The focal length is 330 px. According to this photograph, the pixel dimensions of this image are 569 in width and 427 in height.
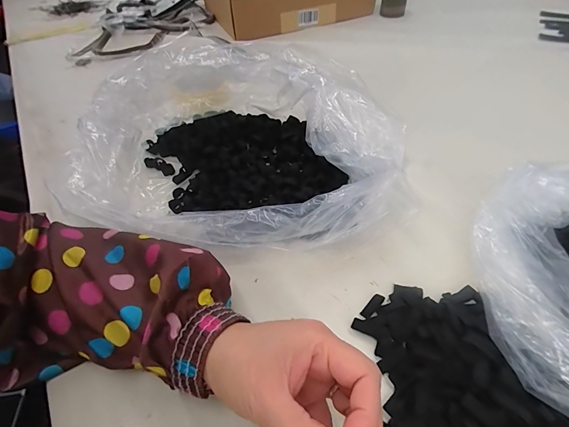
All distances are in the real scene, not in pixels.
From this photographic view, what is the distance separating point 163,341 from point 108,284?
0.208 ft

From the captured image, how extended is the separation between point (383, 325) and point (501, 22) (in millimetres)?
782

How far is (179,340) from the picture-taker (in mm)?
208

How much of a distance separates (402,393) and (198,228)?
206 mm

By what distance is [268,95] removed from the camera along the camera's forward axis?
0.451m

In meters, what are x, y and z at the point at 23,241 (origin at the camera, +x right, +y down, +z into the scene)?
(-0.201, 0.021, 0.250)

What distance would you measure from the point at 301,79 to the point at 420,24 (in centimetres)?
57.0

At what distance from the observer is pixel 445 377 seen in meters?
0.237

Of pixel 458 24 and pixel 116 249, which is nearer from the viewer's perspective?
pixel 116 249

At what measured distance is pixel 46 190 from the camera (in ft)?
1.428

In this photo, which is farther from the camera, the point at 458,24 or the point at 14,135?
the point at 14,135

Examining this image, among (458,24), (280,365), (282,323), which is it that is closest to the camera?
(280,365)

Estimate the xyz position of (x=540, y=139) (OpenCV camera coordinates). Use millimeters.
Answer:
(356, -103, 452)

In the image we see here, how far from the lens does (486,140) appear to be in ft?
1.486

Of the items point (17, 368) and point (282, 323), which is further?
point (17, 368)

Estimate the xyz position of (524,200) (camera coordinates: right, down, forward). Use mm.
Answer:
(227, -12, 307)

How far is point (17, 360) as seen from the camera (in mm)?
265

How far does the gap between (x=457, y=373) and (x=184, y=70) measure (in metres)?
0.418

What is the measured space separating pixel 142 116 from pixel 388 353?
39.4cm

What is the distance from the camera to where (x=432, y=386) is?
9.21 inches

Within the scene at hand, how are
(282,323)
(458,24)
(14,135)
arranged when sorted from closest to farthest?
(282,323) < (458,24) < (14,135)

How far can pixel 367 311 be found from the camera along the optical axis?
294 millimetres

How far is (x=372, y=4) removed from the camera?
774mm
